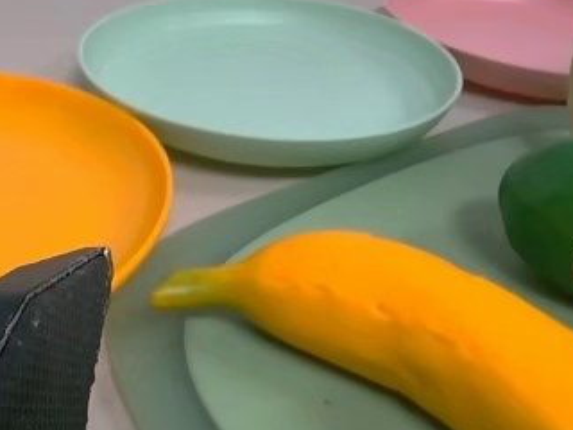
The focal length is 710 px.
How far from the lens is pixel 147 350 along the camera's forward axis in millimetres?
207

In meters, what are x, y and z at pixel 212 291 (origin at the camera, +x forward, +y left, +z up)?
(0.204, 0.021, -0.022)

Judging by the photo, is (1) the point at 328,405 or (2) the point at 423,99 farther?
(2) the point at 423,99

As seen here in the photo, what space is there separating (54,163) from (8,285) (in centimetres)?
22.1

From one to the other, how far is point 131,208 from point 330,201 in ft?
0.26

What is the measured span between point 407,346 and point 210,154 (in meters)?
0.14

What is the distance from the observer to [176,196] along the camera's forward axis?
0.923ft

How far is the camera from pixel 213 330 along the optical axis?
21.1cm

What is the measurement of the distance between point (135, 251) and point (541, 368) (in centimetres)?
12.1

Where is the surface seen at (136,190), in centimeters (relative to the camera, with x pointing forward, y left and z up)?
(26.0, 5.5, 0.9)

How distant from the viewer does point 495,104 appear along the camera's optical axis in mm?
382

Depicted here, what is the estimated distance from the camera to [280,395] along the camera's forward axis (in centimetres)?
19.3

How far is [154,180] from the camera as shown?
25.7 centimetres

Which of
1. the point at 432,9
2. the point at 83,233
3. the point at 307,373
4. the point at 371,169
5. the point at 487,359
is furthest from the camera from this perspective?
the point at 432,9

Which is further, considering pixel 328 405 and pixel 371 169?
pixel 371 169

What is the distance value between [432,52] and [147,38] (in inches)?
6.40

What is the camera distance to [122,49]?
0.39 m

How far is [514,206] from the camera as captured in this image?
233 millimetres

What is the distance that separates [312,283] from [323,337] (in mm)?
15

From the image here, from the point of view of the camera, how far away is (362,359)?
0.18 metres

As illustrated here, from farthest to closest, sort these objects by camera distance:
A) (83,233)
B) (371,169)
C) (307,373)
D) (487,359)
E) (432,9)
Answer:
(432,9) → (371,169) → (83,233) → (307,373) → (487,359)

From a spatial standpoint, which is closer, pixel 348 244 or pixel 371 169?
pixel 348 244

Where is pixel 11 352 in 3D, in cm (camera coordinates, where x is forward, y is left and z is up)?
(6.9, 2.7, -1.3)
